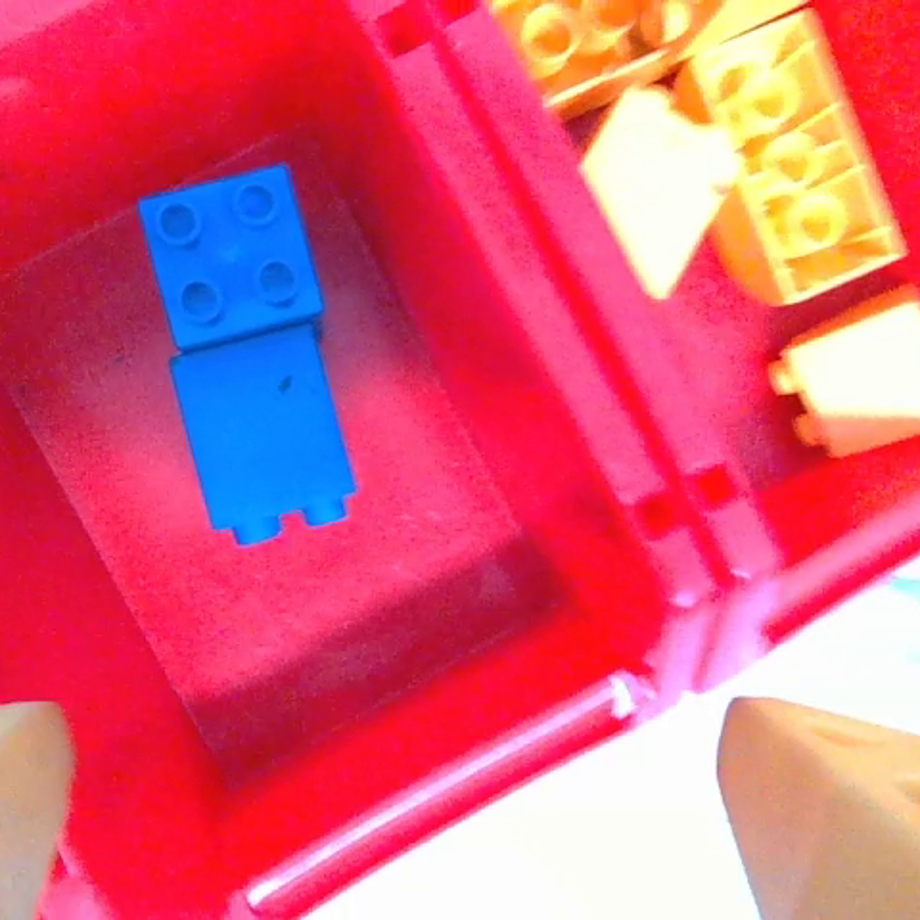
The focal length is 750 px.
If x were measured leftward from the right edge, which of the blue plastic brick located at x=227, y=238 and the image centre would have the higher x, the object or the centre?
Answer: the object
To slide the blue plastic brick located at x=227, y=238 to the horizontal centre of the photo, which way should it move, right or left?
Answer: right
